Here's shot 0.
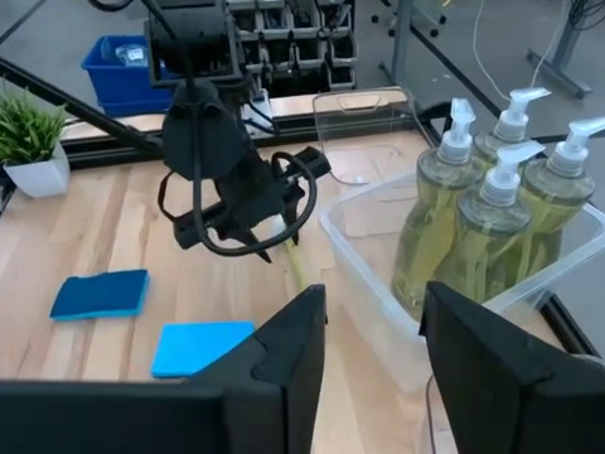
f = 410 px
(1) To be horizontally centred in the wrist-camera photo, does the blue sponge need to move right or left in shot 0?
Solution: Right.
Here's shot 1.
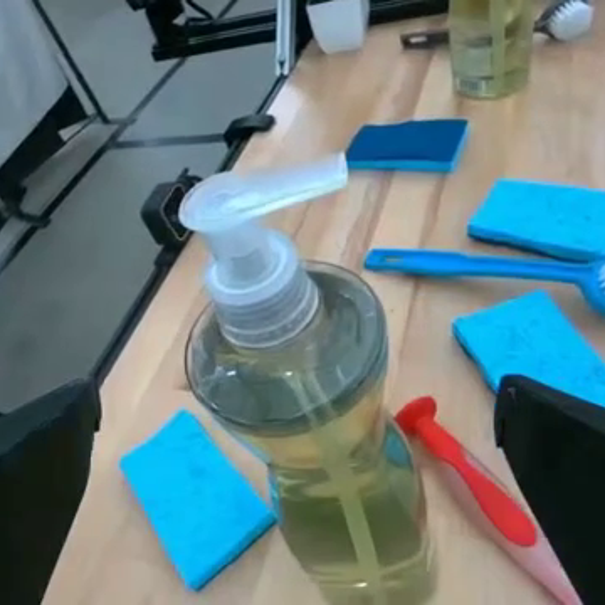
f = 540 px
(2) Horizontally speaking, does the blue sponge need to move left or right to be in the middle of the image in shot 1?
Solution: Right.
